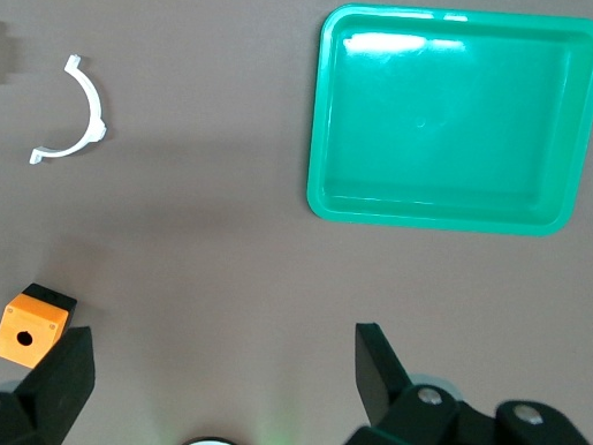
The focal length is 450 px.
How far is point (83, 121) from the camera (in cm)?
58.0
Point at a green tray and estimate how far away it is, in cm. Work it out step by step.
Location: (453, 134)
Endpoints: (314, 107), (590, 130)
Size in pixels = sqrt((590 - 314)^2 + (130 - 107)^2) = 277 px
True size ≈ 33.0 cm
Distance from the camera = focal length * true size / size in pixels = 450 * 33.0 / 277 = 53.6 cm
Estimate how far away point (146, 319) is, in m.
0.637
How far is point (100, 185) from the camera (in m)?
0.597
